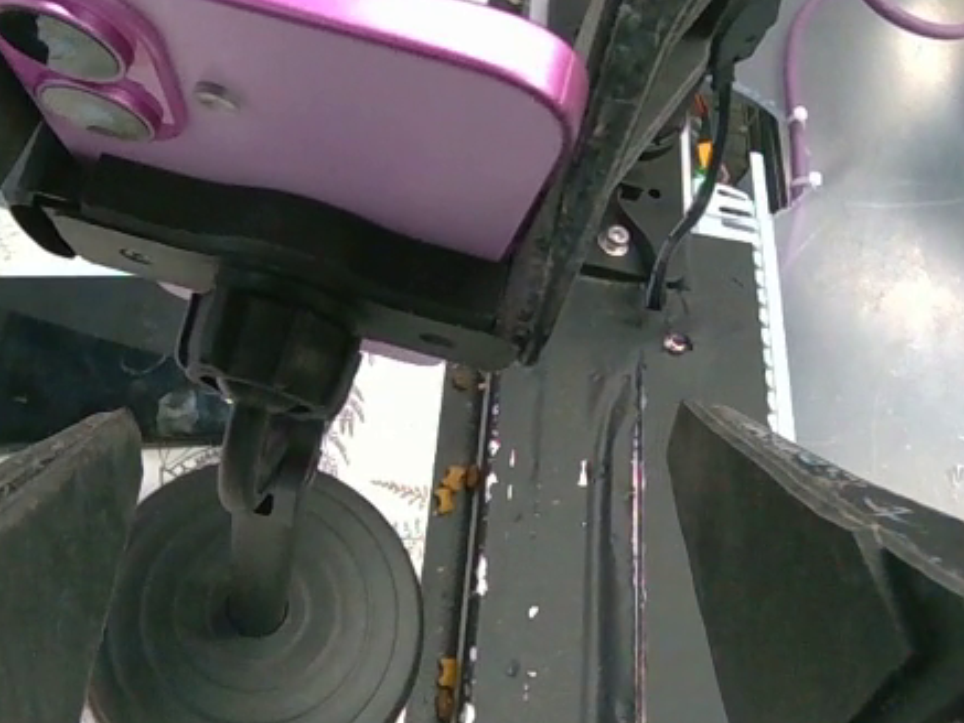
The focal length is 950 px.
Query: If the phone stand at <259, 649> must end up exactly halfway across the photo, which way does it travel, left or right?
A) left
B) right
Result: B) right
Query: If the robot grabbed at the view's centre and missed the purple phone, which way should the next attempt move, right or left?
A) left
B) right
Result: A) left
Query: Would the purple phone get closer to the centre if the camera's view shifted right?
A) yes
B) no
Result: B) no
